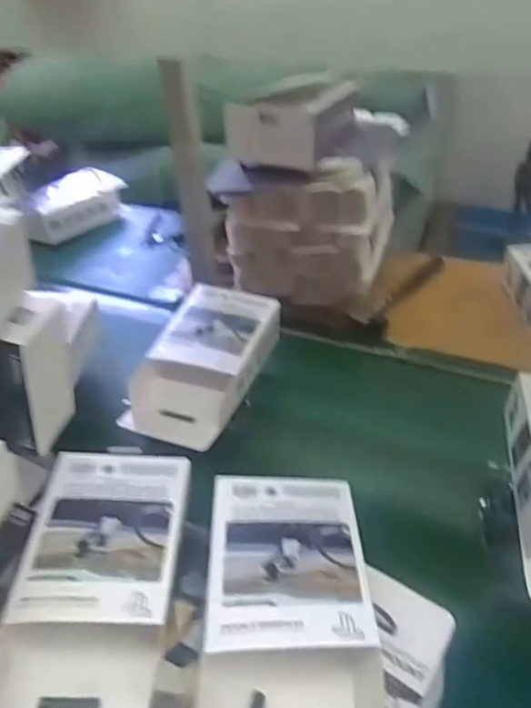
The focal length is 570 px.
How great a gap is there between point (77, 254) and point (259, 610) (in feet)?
3.34

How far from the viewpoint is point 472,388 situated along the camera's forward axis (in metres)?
0.84

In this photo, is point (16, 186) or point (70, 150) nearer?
point (16, 186)

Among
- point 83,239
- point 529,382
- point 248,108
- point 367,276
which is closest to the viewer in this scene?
point 529,382

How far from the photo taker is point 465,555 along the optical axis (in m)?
0.65

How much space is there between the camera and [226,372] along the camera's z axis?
0.71m

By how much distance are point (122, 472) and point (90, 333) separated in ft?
1.28

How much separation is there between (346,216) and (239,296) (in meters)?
0.24

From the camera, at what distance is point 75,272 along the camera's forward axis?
1.23m

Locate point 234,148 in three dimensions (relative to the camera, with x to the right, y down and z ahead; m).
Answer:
(-0.051, -0.333, 0.918)

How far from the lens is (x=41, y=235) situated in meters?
1.24

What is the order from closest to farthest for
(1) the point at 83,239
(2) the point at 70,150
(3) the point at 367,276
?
(3) the point at 367,276, (1) the point at 83,239, (2) the point at 70,150

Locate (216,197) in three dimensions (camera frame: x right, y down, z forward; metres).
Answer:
(-0.085, -0.273, 0.985)

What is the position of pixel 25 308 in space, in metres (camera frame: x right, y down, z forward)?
(-0.206, -0.039, 0.486)

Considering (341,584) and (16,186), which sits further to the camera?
(16,186)

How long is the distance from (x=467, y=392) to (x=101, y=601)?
0.59 meters

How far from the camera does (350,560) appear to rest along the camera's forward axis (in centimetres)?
48.6

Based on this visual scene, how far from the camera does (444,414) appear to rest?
832 millimetres

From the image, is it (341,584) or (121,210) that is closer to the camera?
(341,584)

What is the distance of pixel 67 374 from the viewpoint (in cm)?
54.9

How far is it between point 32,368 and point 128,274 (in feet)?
2.58

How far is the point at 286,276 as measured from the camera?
3.183 feet

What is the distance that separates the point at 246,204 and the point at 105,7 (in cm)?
172.1
